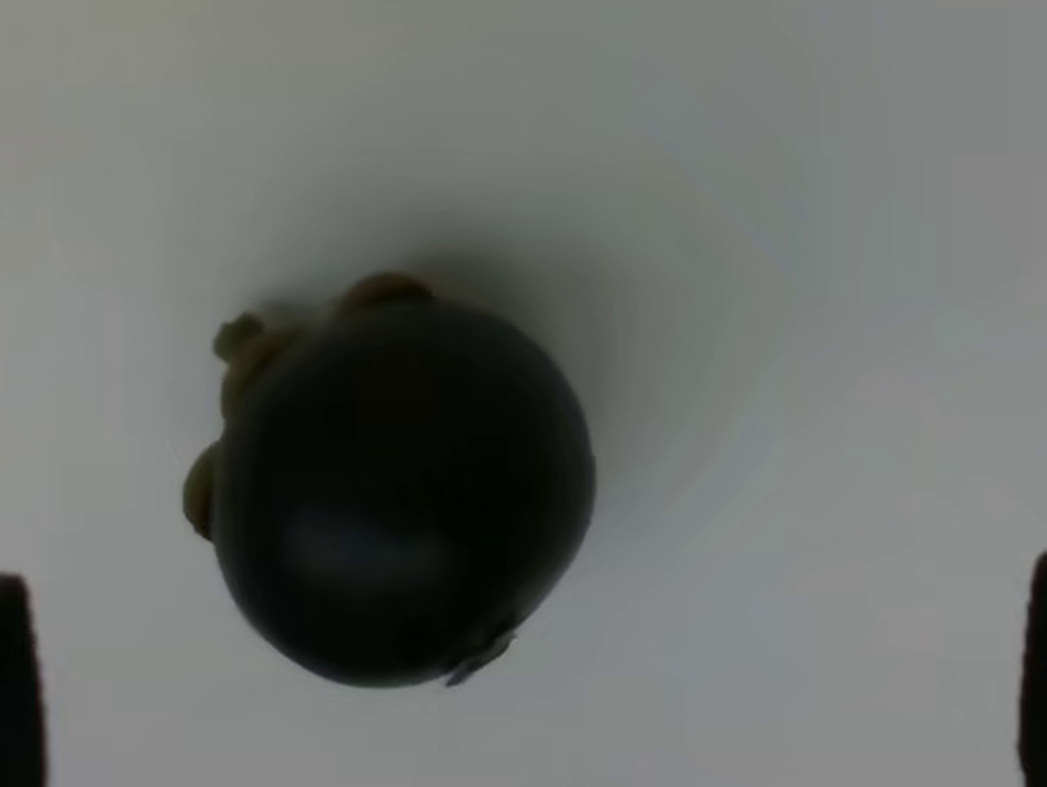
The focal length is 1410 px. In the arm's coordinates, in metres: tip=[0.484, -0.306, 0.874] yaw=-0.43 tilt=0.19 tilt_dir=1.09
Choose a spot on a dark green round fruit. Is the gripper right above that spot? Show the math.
Dark green round fruit: at (404, 492)
Going straight down, the gripper lands at: (505, 331)
Error right in the image ≈ -0.015 m
Error up in the image ≈ -0.019 m
Image right, in the arm's axes = (cos(yaw), sin(yaw)) = (cos(-0.43), sin(-0.43)) = (0.909, -0.417)
Image up, in the arm's axes = (-sin(yaw), cos(yaw)) = (0.417, 0.909)
Move = error right × image right + error up × image up = -0.015 × (0.909, -0.417) + (-0.019) × (0.417, 0.909) = (-0.022, -0.011) m
Target = tip + move = (0.484, -0.306) + (-0.022, -0.011) = (0.462, -0.317) m
Length of the move = √((-0.022)² + (-0.011)²) = 0.025 m
Lined up (within 0.02 m)? 0.025 ≥ 0.02, so no
